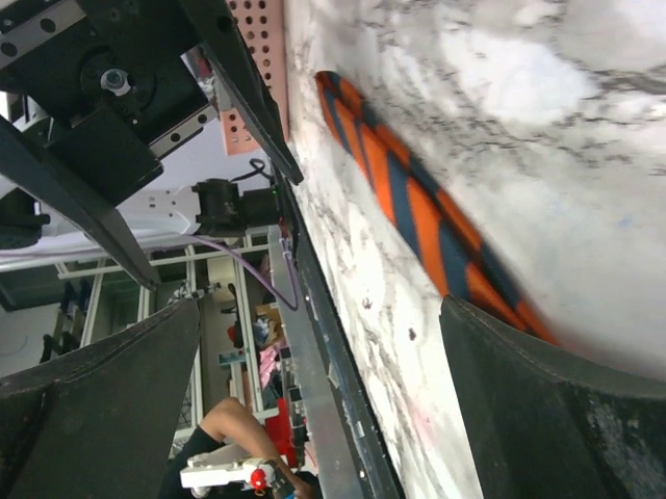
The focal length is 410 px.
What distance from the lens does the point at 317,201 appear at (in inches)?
16.97

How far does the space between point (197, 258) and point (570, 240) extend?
3.117 meters

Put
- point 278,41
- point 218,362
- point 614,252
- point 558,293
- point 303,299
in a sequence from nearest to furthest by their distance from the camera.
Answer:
point 614,252
point 558,293
point 278,41
point 303,299
point 218,362

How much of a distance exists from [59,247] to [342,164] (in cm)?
77.7

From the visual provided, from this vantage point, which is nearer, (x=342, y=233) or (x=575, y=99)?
(x=575, y=99)

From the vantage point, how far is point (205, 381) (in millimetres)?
2481

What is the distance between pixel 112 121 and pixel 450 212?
0.590ft

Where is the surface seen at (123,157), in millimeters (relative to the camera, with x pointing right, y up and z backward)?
(-120, 53, -228)

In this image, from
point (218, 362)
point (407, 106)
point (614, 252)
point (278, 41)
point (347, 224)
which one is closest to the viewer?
point (614, 252)

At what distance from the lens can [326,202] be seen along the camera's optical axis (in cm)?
39.4

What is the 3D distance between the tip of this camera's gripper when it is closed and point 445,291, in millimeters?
56

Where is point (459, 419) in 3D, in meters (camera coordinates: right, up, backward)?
(0.060, -0.081, -0.196)

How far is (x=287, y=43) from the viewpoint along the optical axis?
45.0 centimetres

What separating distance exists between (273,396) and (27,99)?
7.040 feet

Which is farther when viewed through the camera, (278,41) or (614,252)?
(278,41)

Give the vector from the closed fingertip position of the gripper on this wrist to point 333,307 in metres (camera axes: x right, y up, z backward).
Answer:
(0.003, -0.042, -0.307)

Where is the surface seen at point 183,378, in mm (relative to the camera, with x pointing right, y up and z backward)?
(-48, -40, -129)

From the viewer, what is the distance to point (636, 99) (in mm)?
89

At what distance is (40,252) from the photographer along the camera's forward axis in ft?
2.749

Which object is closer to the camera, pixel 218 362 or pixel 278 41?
pixel 278 41

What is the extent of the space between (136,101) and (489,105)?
19.0 cm

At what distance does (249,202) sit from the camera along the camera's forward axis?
65.2 cm

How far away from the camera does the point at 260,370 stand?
7.760 ft

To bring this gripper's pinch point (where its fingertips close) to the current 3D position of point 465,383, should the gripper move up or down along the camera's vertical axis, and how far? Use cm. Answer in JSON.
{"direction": "down", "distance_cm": 1.9}

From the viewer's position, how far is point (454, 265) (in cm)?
15.9

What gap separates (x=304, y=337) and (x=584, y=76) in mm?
640

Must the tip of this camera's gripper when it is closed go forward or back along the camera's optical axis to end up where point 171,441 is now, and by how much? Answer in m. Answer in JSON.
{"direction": "back", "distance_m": 0.029}
